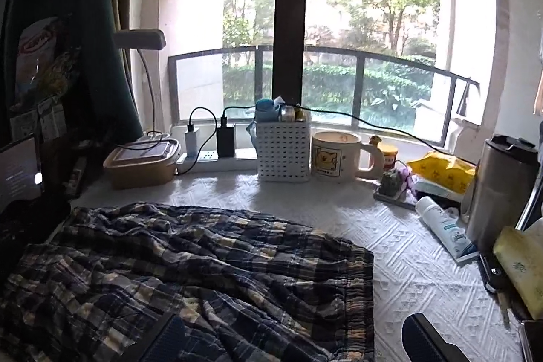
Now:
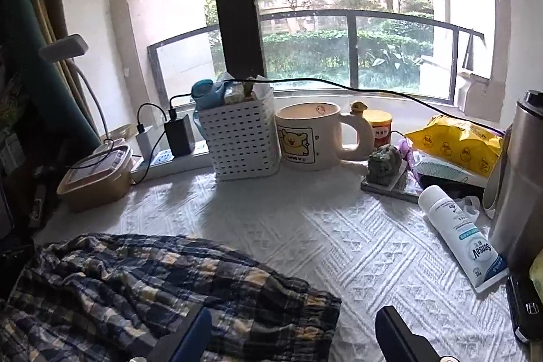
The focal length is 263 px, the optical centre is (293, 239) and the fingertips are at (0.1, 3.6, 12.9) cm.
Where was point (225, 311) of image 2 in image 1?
[294, 254]
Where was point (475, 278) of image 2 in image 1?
[455, 253]
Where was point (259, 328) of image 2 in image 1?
[323, 262]
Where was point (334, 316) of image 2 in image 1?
[371, 257]
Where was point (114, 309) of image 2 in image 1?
[190, 253]
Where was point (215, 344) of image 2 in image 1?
[292, 271]
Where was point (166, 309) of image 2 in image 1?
[245, 252]
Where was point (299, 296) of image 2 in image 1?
[348, 245]
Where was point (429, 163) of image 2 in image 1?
[423, 182]
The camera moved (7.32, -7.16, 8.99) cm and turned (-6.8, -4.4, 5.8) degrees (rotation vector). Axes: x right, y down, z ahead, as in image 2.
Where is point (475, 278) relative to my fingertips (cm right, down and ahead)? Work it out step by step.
Match in image 1: (455, 253)
Lens distortion: too large to triangulate
Estimated depth ≈ 18.5 cm
Right of the camera ≈ 15.6 cm
Down from the camera ≈ 3.3 cm
Offset = (right, down, depth) − fingertips = (15.6, 3.3, 18.5) − (0.1, 3.6, 12.9) = (15.5, -0.3, 5.6) cm
Is that point where the fingertips would close? no
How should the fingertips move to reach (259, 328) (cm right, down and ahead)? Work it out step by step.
Match in image 1: (323, 262)
Lens distortion: small
With the camera's turn undone = (323, 262) rotated by (6.8, 4.4, -5.8) degrees = (344, 227)
Parallax in y = 227 − 328 = -101 px
Pixels from centre = 227 − 239 = -12 px
Depth = (focal length × move down − pixels from centre × move ahead) / parallax = (263 × (-7.16) − (-12) × 8.99) / (-101) = (-1883.08 − (-107.88)) / (-101) = -1775.2 / (-101) = 17.6 cm
Right of the camera ≈ -2.4 cm
Down from the camera ≈ 6.2 cm
Offset = (right, down, depth) − fingertips = (-2.4, 6.2, 17.6) − (0.1, 3.6, 12.9) = (-2.5, 2.6, 4.7) cm
Is that point where the fingertips would close? no
